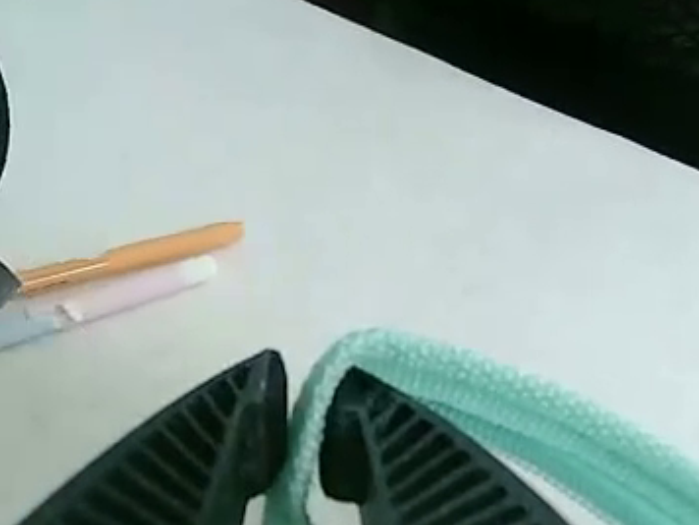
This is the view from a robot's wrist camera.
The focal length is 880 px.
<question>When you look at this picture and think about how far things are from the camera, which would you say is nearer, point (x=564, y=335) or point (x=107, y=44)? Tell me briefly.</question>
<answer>Point (x=564, y=335).</answer>
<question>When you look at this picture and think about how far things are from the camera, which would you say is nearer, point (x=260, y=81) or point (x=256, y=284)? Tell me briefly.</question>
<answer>Point (x=256, y=284).</answer>
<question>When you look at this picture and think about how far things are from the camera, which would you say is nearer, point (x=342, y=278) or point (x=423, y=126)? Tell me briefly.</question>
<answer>Point (x=342, y=278).</answer>
